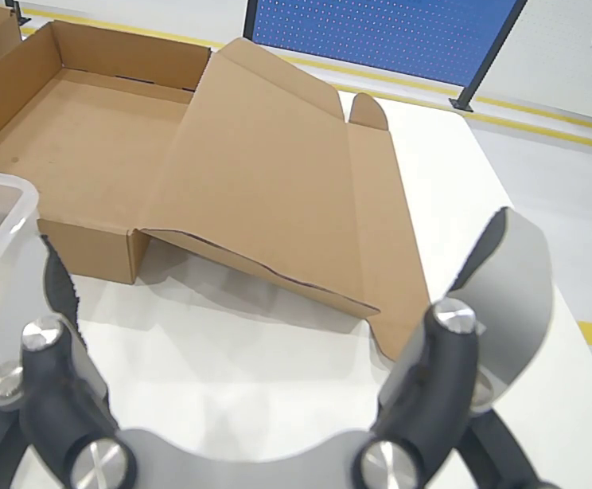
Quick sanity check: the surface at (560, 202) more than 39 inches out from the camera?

yes

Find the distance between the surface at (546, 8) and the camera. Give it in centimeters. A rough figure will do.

approximately 211 centimeters

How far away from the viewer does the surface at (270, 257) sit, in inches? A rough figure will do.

approximately 12 inches

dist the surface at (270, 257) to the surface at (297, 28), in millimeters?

approximately 2337 millimeters

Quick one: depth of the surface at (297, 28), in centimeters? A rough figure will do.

approximately 223 centimeters

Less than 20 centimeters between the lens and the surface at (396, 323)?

no

